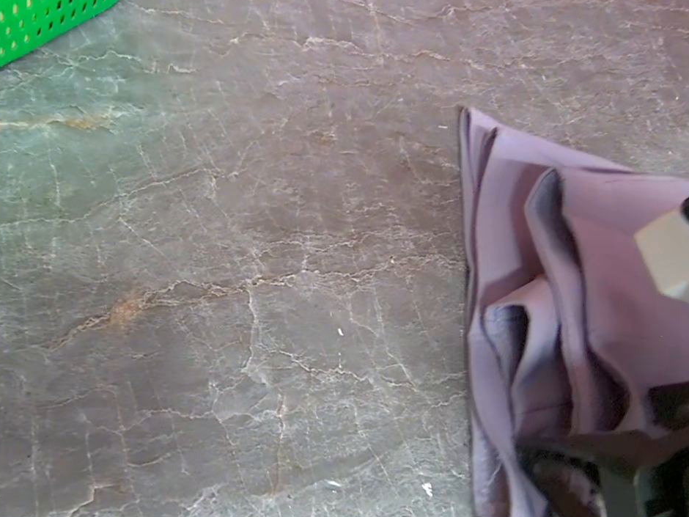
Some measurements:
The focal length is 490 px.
1. Who is nearer to the camera, pixel [544, 78] or pixel [135, 184]?
[A] pixel [135, 184] [B] pixel [544, 78]
A
2. Pixel [541, 131] is how far from the camera?
[A] 39.2 cm [B] 25.4 cm [C] 10.7 cm [D] 16.5 cm
A
3. depth check: pixel [245, 430] vs pixel [462, 413], which is farther
[A] pixel [245, 430] [B] pixel [462, 413]
B
4. Report the point-to-point distance between pixel [245, 430] and pixel [383, 352].
[A] 8.4 cm [B] 4.2 cm
A
5. What's the depth of pixel [64, 148] in this frame?
[A] 11.1 cm [B] 22.9 cm
B
6. Work out how far pixel [135, 184] is from pixel [541, 131].
[A] 28.6 cm [B] 18.7 cm
A
7. How far does the camera sit from pixel [383, 352]?
[A] 45.4 cm [B] 26.4 cm [C] 78.0 cm [D] 15.4 cm
B
8. Find the real distance, not the image one, between pixel [544, 78] and pixel [462, 413].
[A] 26.0 cm [B] 8.6 cm [C] 14.9 cm [D] 45.3 cm
A
